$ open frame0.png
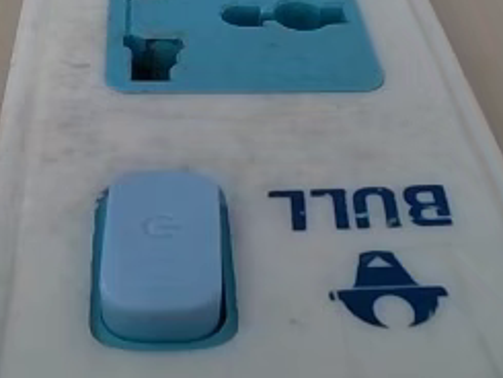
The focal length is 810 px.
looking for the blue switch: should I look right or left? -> left
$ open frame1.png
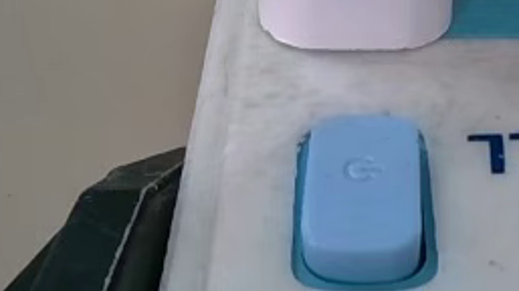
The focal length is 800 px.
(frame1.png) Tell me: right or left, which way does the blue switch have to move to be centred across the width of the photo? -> left
